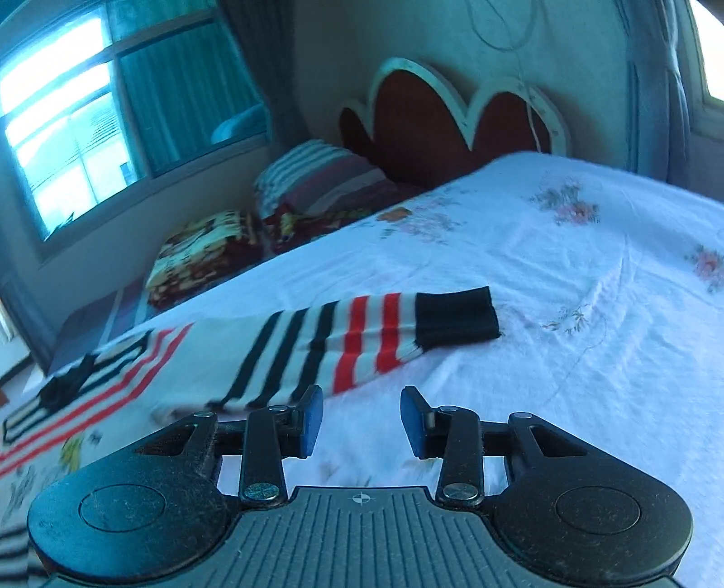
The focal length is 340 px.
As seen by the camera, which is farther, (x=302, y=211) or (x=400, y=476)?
(x=302, y=211)

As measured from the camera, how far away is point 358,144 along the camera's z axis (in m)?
1.70

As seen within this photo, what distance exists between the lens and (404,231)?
51.9 cm

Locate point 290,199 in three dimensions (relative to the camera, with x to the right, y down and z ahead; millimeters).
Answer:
(-298, -463, 1296)

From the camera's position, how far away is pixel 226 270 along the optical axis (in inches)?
48.10

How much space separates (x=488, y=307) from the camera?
31.0 cm

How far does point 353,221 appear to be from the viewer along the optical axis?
1.26m

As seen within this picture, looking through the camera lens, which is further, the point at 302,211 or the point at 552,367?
the point at 302,211

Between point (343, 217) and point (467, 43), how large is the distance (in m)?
0.84

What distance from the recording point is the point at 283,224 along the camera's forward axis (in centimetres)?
129.5

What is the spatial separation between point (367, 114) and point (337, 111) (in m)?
0.36

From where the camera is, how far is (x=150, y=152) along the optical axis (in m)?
1.45

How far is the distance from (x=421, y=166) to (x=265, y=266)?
1072 millimetres

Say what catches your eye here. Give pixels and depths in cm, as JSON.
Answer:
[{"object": "red headboard", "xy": [453, 122], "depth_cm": 106.8}]

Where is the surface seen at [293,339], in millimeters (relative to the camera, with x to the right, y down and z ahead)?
(-75, 28, 350)

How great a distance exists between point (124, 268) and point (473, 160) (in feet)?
5.99

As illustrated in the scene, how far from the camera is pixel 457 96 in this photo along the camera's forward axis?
39.10 inches

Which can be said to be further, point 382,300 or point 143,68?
point 143,68
